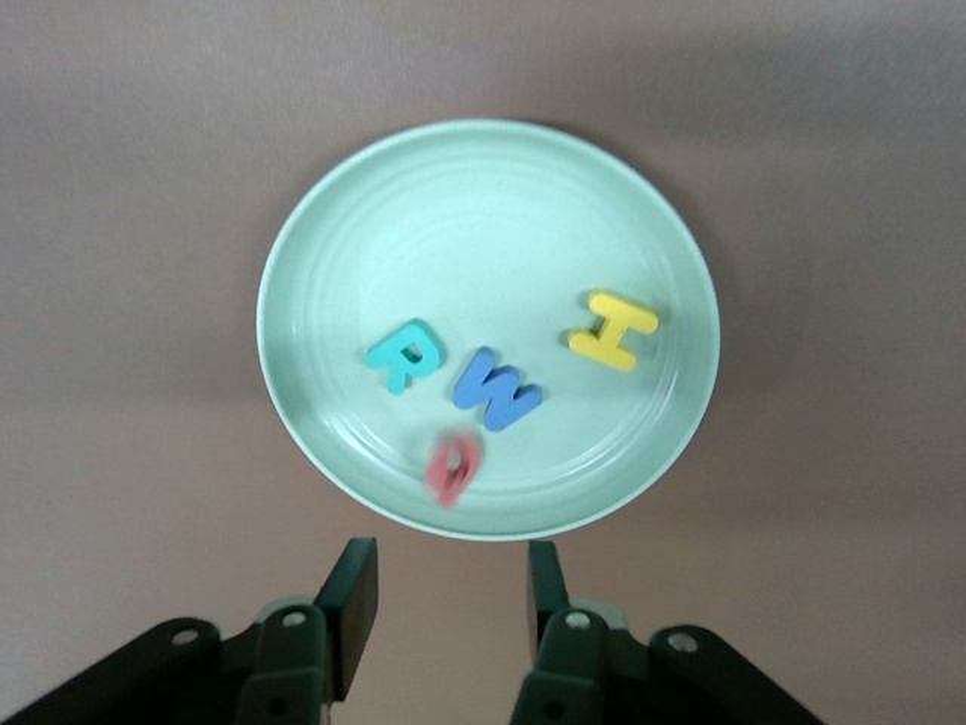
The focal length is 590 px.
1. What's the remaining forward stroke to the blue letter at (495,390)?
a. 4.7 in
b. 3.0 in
a.
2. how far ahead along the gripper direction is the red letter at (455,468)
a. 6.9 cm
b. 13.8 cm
b.
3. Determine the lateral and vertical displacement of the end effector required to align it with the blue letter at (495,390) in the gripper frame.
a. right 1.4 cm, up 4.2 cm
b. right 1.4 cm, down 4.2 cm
a.
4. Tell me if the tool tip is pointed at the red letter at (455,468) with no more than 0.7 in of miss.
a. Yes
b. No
a.
